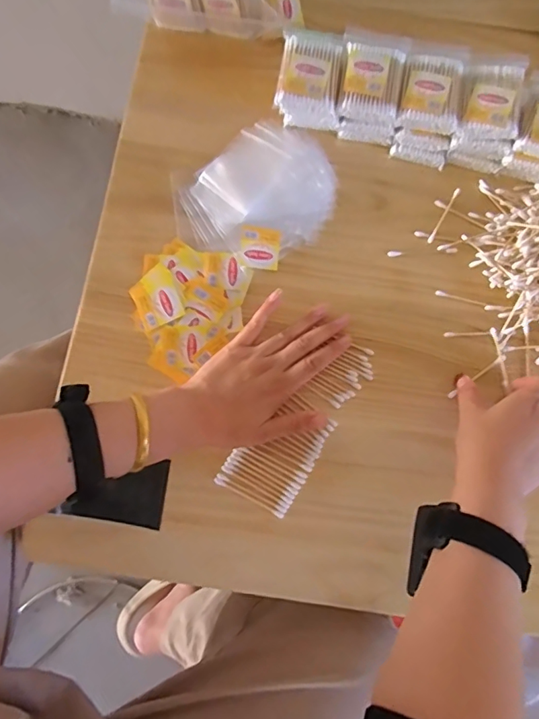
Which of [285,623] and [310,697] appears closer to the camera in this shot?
[310,697]

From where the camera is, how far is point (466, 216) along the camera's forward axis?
50.2 centimetres

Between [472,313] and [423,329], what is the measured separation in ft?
0.172

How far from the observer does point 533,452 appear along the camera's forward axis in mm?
389

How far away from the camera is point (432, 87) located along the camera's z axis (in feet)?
1.497

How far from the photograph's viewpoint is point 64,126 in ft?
3.520

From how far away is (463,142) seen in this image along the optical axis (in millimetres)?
470

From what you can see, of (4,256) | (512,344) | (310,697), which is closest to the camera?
(310,697)

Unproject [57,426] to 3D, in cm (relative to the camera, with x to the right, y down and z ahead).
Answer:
(-15.1, 4.7, 36.0)

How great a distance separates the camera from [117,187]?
51.9 centimetres

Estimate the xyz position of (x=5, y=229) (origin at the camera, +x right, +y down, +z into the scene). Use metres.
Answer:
(-0.603, -0.298, 1.132)

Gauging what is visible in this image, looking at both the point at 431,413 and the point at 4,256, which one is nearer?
the point at 431,413

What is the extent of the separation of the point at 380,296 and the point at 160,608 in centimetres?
60.7

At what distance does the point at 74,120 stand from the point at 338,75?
2.683ft

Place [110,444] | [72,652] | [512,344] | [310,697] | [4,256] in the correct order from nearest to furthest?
1. [110,444]
2. [310,697]
3. [512,344]
4. [72,652]
5. [4,256]

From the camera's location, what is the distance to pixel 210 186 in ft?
1.672

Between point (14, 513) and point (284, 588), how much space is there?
0.793 ft

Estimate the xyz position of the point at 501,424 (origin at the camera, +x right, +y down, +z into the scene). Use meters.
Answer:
(0.186, 0.051, 0.392)

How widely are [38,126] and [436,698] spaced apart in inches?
48.07

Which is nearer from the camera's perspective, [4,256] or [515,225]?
[515,225]

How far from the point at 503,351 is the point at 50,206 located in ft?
3.381

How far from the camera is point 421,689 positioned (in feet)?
0.914

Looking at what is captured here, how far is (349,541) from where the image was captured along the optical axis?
463 mm
